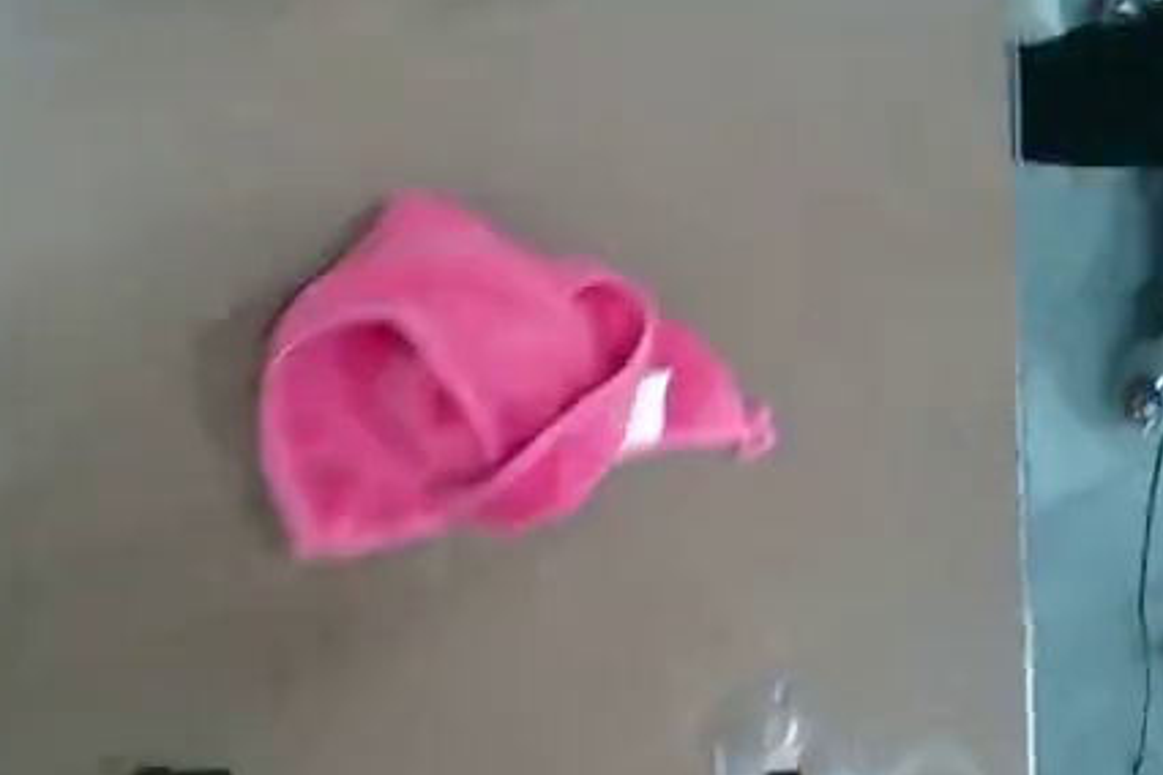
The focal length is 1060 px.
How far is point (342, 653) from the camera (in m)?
0.385
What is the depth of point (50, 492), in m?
0.323
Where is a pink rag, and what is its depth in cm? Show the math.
Position in the image: (460, 380)
Edges: (259, 424), (650, 302)
Size in pixels = sqrt((650 - 259)^2 + (424 - 302)^2) = 410 px
Physical size: about 13.6 cm
Distance = focal length * physical size / size in pixels = 1060 * 13.6 / 410 = 35.2 cm
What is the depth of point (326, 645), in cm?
38.1
